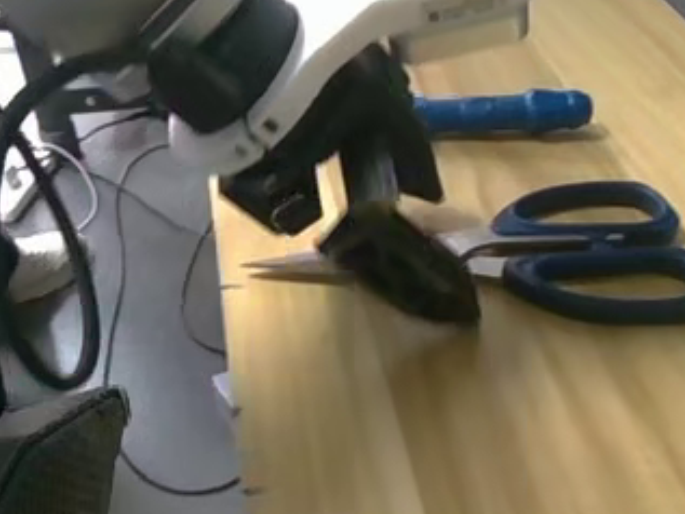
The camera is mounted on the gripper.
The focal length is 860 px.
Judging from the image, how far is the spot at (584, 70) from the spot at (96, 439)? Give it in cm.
41.8 centimeters
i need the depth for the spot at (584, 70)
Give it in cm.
46.2 centimeters
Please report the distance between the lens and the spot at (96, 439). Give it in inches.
3.7 inches
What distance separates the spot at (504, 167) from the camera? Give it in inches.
15.4 inches
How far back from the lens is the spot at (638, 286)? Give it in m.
0.326 meters
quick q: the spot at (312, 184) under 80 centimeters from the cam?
yes
